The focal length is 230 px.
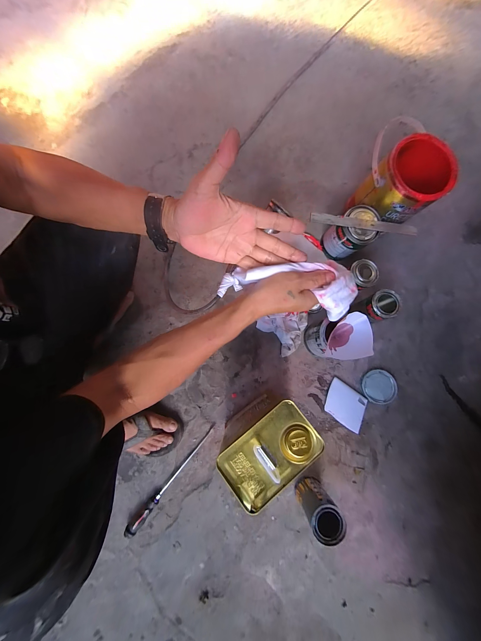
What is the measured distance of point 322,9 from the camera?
0.916 m

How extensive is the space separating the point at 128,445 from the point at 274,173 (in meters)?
0.899

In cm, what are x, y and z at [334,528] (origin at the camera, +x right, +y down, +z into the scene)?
(19.2, 42.3, 46.6)

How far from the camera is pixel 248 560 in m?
0.557

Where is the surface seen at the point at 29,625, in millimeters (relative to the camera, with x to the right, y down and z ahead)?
(-173, 251, 189)

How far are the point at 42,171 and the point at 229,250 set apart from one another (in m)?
0.242

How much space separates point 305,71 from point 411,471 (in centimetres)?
134.9

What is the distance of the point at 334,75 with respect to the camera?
2.695ft

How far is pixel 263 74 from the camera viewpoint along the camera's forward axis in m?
0.851

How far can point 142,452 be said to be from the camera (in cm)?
57.5

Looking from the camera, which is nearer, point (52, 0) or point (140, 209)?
point (140, 209)

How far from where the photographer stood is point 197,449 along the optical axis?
1.968 ft

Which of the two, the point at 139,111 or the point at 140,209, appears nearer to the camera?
the point at 140,209

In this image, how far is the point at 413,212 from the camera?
569 millimetres

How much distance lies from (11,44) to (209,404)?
1.445 meters

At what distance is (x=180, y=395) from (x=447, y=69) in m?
1.443

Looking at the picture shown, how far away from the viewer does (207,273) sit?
0.701m

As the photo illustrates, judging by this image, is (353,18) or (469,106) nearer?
(469,106)

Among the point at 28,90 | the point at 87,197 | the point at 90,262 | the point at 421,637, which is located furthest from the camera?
the point at 28,90

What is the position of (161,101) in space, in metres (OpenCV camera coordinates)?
(-0.293, -0.816, 0.855)

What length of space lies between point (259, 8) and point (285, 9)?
10.8 centimetres

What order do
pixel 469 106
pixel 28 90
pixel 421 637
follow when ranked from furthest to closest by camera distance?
1. pixel 28 90
2. pixel 469 106
3. pixel 421 637

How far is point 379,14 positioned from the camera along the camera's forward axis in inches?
35.63
